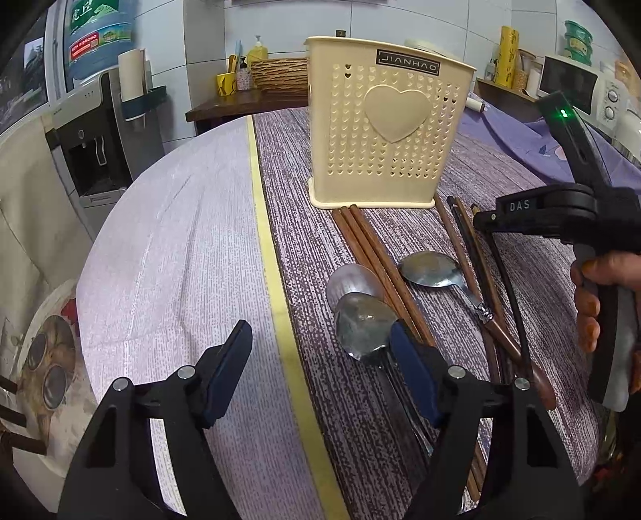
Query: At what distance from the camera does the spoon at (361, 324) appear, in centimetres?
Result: approx. 13.3 centimetres
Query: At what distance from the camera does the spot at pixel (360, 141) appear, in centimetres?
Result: approx. 18.5 centimetres
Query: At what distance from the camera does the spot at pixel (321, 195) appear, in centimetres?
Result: approx. 22.3 centimetres
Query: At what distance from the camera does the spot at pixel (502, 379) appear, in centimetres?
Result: approx. 11.2 centimetres
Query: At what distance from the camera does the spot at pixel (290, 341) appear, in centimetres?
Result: approx. 13.8 centimetres
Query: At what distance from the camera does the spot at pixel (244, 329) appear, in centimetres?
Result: approx. 10.6 centimetres
